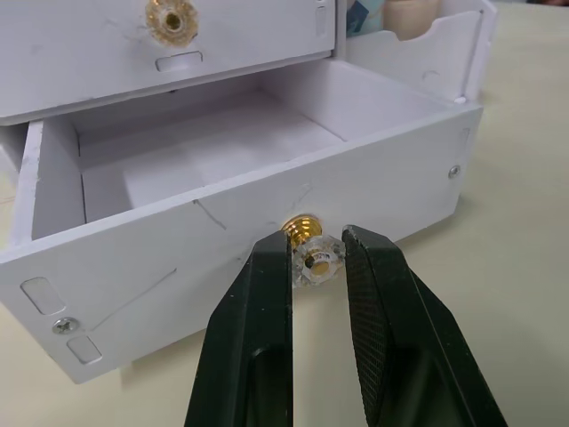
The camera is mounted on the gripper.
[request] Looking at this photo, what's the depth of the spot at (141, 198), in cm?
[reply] 17
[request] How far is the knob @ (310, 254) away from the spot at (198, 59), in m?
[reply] 0.10
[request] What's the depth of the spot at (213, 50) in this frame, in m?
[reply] 0.15
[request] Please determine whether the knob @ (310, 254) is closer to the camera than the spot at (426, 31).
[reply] yes
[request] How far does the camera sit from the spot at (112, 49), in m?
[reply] 0.13
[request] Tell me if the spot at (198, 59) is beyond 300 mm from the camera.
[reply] no
